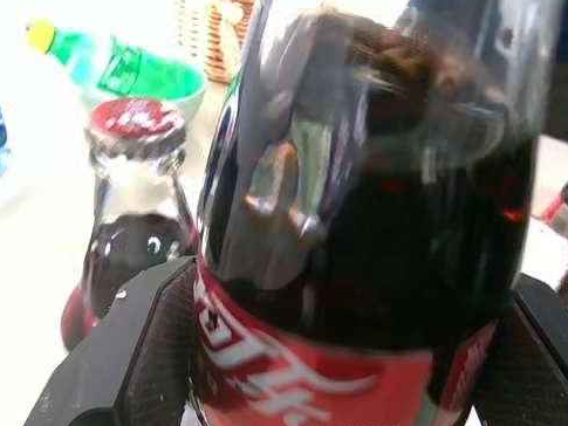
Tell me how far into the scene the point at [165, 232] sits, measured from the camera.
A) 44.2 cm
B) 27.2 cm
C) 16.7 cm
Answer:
C)
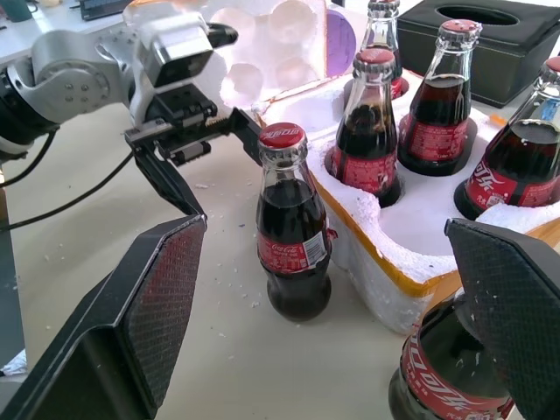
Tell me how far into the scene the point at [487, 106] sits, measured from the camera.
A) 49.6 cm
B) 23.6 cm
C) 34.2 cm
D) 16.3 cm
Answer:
A)
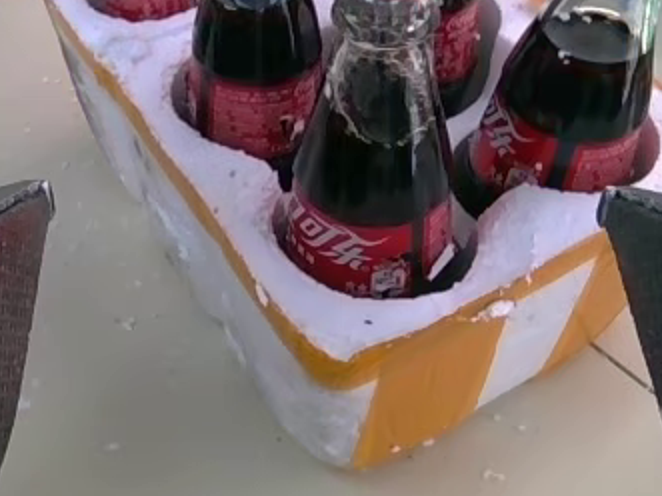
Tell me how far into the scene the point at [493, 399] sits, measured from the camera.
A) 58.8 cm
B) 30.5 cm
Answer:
B)
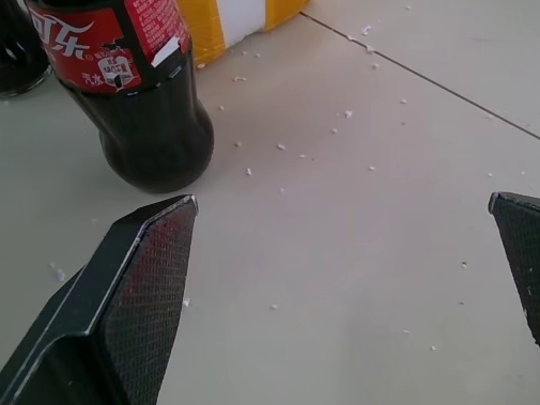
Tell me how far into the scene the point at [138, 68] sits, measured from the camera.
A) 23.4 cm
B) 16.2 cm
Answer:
B)
